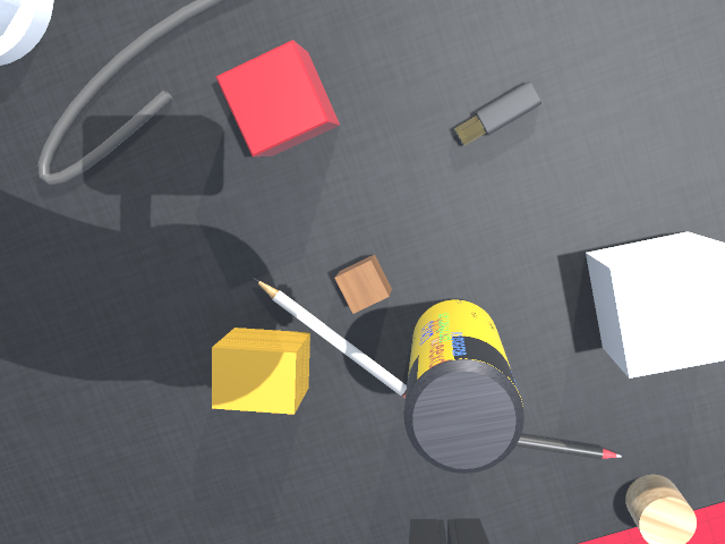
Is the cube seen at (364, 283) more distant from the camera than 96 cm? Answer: No.
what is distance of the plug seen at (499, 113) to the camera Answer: ~39.2 cm.
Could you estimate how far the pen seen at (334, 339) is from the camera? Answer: ~43.0 cm.
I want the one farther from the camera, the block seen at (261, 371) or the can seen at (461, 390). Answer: The block.
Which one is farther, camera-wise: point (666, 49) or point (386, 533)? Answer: Point (386, 533).
